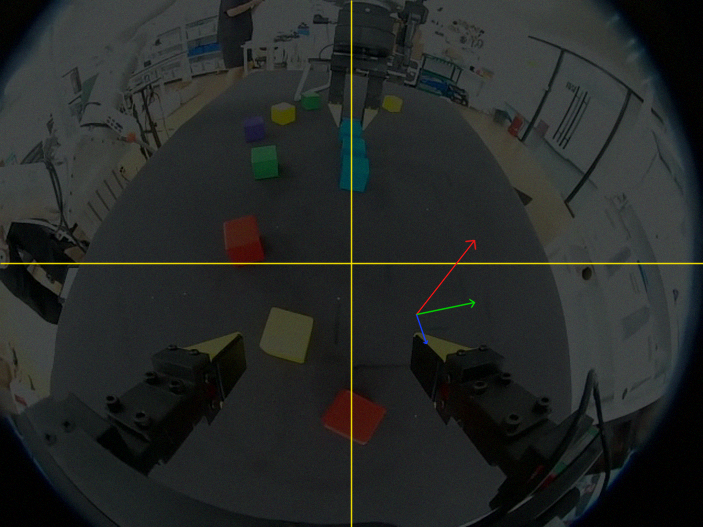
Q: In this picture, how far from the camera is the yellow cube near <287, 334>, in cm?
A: 14
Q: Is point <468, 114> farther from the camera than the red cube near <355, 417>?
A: yes
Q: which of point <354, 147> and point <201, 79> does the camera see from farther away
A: point <201, 79>
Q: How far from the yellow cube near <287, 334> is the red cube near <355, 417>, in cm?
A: 7
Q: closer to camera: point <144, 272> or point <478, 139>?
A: point <144, 272>
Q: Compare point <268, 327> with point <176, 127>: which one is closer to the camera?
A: point <268, 327>
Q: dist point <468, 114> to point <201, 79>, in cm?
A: 490
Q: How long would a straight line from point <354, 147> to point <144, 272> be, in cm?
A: 29
